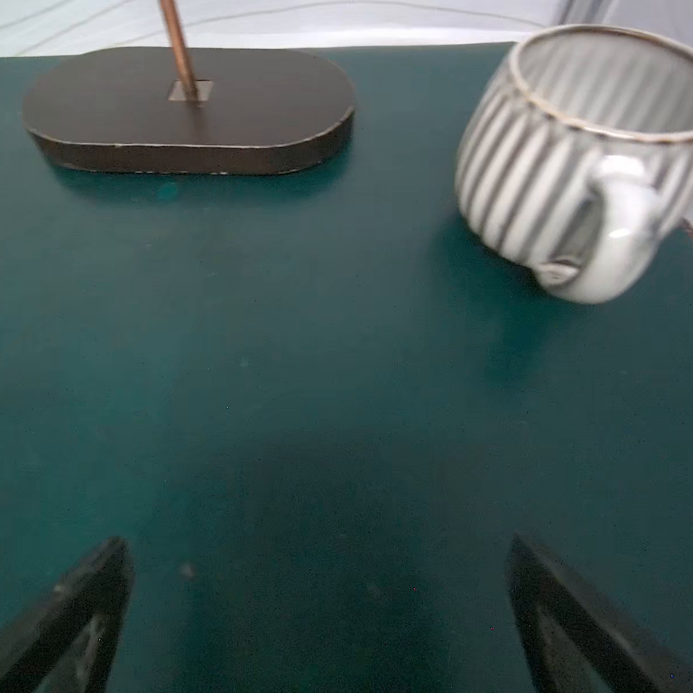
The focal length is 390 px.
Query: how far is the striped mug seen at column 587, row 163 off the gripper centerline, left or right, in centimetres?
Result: 11.1 to the right
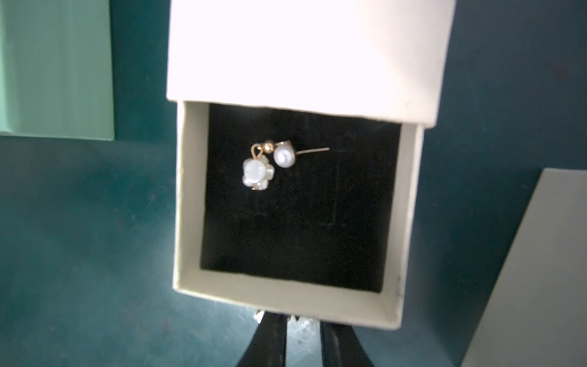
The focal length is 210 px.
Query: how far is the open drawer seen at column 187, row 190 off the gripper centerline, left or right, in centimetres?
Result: 4.0 to the left
